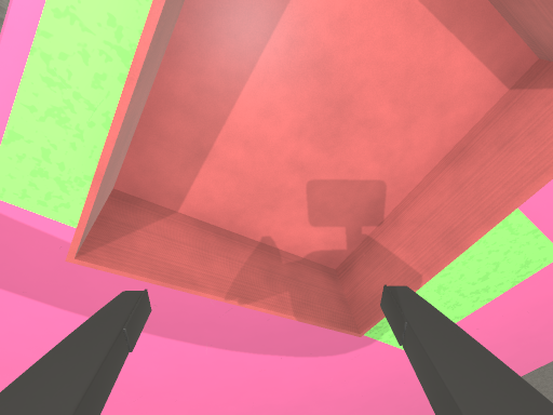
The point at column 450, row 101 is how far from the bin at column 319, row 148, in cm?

~11.2cm

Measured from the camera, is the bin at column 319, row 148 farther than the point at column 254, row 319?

no

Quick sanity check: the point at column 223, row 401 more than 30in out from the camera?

no

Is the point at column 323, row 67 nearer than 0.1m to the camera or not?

no

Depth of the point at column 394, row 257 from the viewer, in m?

~0.282m

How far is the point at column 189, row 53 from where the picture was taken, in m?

~0.200m

